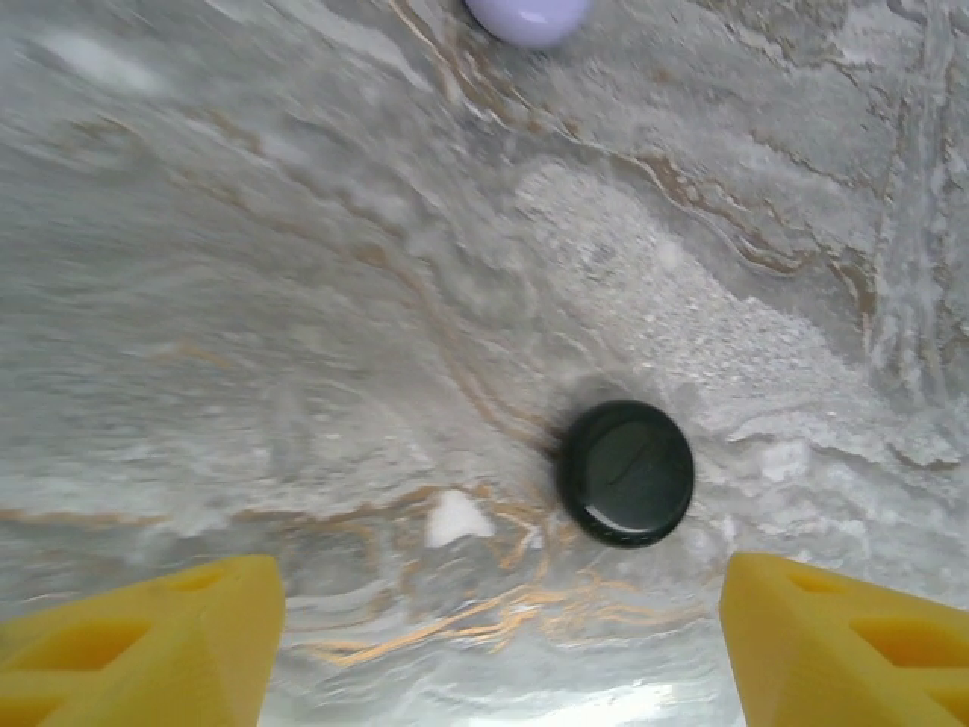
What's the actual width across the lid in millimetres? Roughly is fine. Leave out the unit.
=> 48
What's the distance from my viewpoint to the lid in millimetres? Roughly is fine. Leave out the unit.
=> 195
